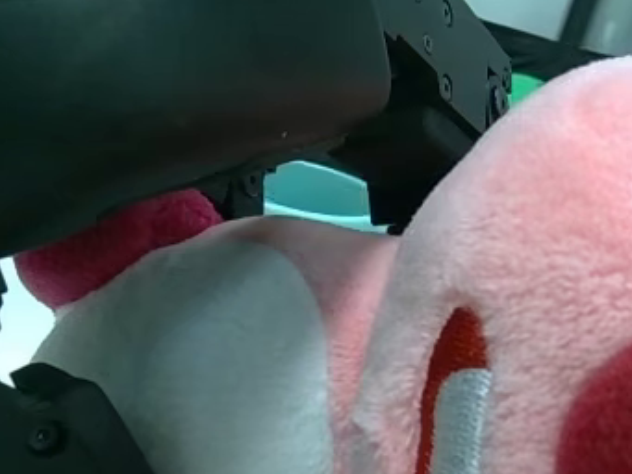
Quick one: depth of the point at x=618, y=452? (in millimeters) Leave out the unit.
56
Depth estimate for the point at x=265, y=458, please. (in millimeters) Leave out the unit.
87
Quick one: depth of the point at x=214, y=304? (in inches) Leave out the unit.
3.6
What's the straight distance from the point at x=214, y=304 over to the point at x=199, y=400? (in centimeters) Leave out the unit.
1.2
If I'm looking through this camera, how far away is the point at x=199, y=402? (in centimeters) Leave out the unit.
8.9
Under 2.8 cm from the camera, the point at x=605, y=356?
no
